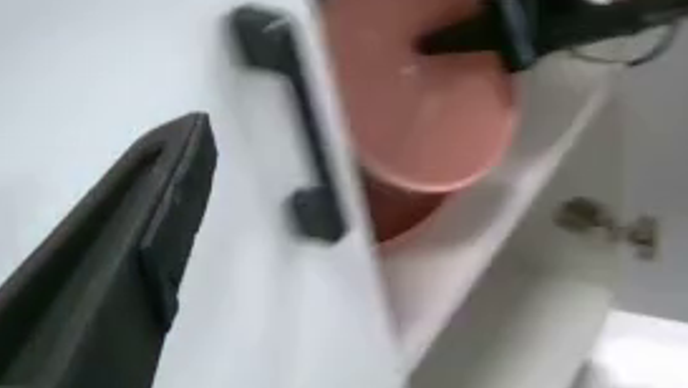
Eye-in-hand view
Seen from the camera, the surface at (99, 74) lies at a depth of 24.5 cm.
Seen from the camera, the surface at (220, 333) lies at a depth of 31.3 cm.
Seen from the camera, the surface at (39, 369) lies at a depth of 8.9 cm.
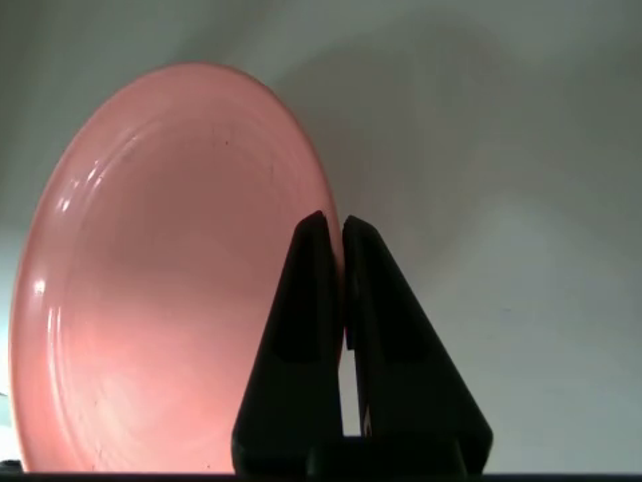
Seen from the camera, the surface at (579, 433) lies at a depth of 15.8 cm.
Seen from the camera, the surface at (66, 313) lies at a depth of 17.7 cm.
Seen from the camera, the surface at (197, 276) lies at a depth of 15.6 cm.
